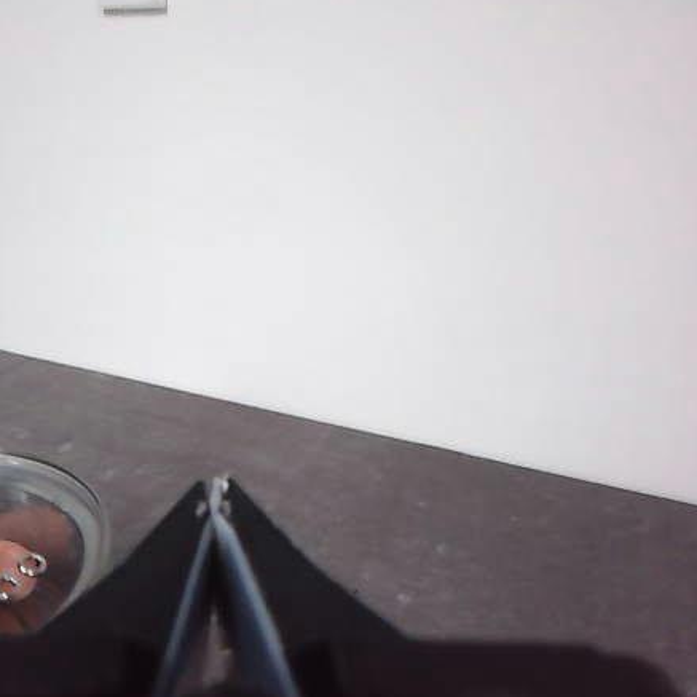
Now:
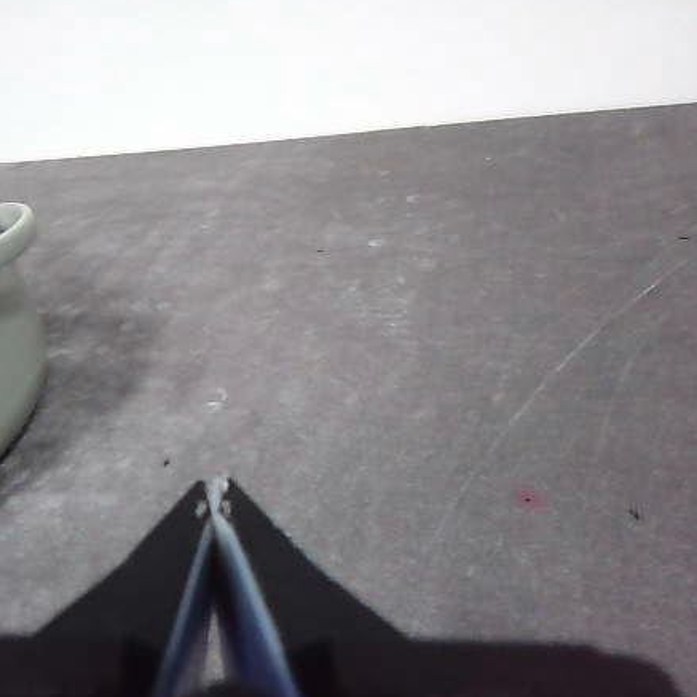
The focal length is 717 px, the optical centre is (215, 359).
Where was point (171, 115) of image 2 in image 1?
[251, 379]
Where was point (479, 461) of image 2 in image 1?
out of view
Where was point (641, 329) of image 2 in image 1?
out of view
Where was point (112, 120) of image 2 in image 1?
[200, 367]
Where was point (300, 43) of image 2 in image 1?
[373, 361]
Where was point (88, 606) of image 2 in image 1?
on the gripper
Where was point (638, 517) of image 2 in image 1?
out of view
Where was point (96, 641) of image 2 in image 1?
on the gripper
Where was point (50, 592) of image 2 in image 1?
out of view
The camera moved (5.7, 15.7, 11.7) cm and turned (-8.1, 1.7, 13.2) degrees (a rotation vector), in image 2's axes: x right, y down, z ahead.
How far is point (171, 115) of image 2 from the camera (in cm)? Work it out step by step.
Same point in image 1: (251, 379)
Lens distortion: small
Without the rotation = (251, 379) rotated by (8.1, -1.7, -13.2) degrees = (222, 272)
Shift in y = 272 - 115 = 157 px
Pixels from centre = 272 - 359 = -87 px
Depth = (focal length * move down - pixels from centre * move ahead) / shift = (717 * 15.7 - (-87) * 11.7) / 157 = (11256.9 - (-1017.9)) / 157 = 12274.8 / 157 = 78.2 cm
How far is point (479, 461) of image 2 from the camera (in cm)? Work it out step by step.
Same point in image 1: out of view, so can't triangulate
Depth ~ 31.0 cm
